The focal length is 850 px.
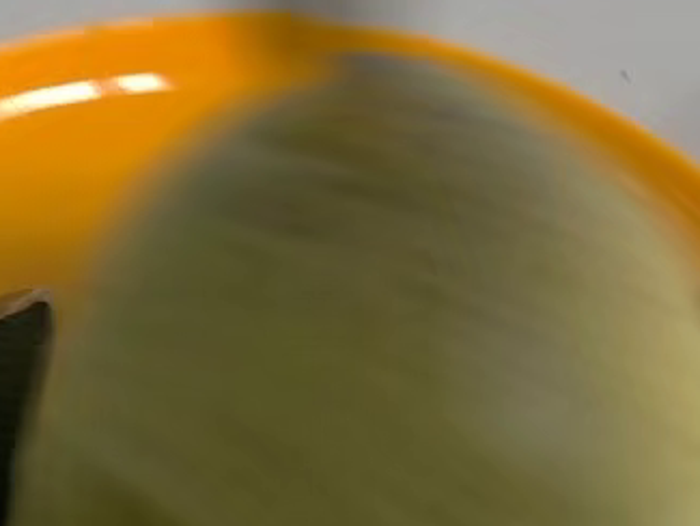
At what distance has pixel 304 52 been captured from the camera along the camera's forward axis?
0.172m

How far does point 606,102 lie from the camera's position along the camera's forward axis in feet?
0.616

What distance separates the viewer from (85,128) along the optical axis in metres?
0.165

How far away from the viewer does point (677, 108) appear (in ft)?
0.609

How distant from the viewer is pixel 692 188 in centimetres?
14.9

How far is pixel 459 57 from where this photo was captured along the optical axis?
0.555ft
